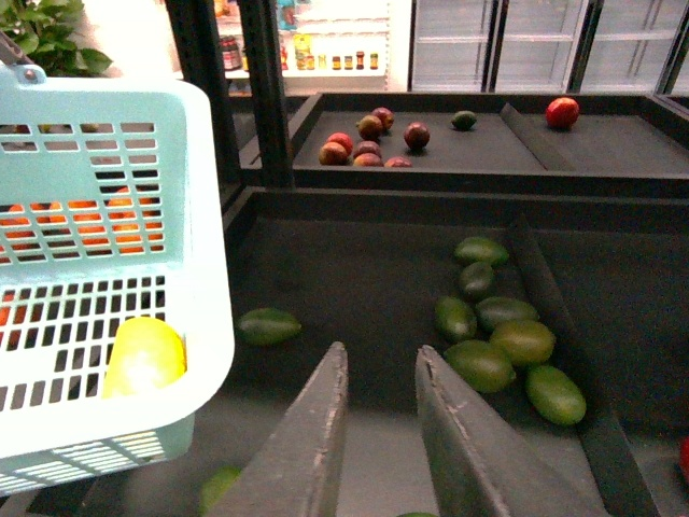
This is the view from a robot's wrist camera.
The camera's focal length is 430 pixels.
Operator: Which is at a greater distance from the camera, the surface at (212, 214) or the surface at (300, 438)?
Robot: The surface at (212, 214) is further.
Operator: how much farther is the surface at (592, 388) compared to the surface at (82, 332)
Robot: About 4.5 inches further away.
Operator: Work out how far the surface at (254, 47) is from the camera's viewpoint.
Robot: 32.5 inches from the camera.
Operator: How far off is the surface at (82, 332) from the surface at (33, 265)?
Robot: The distance is about 3.5 inches.
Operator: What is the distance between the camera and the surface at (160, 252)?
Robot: Roughly 17.1 inches.
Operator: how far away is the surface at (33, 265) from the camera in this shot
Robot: The camera is 16.4 inches from the surface at (33, 265).
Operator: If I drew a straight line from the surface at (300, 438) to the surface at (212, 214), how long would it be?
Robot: Close to 8.9 inches.
